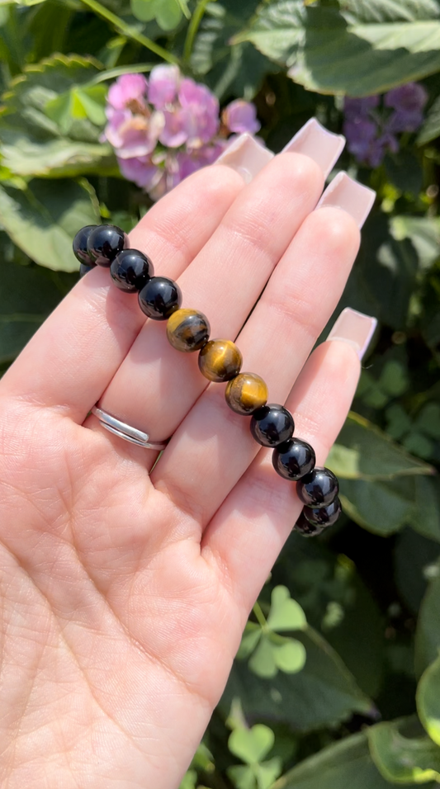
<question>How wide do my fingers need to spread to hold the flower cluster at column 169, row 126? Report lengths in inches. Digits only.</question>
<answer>1.3</answer>
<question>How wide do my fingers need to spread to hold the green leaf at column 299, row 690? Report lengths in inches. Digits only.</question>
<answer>1.5</answer>
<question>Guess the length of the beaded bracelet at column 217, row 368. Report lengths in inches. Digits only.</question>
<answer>2.9</answer>
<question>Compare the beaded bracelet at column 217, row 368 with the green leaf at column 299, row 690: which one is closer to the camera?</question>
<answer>beaded bracelet</answer>
